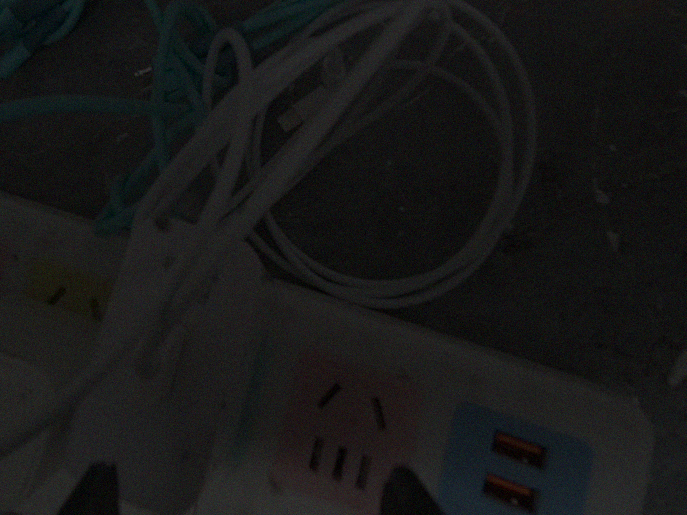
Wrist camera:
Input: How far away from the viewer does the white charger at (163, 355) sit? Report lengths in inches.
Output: Approximately 4.8 inches
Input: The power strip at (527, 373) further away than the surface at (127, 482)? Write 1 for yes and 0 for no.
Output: 1
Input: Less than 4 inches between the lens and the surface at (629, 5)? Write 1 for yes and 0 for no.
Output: 0
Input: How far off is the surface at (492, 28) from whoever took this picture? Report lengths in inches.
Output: Approximately 7.9 inches
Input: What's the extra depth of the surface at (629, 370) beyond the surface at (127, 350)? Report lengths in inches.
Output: Approximately 3.3 inches
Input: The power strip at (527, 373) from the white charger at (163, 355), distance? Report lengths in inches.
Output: Approximately 3.8 inches
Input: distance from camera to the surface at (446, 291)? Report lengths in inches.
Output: Approximately 7.6 inches
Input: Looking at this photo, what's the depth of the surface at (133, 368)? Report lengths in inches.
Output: Approximately 4.8 inches
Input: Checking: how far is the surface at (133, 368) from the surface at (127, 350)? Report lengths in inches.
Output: Approximately 0.2 inches
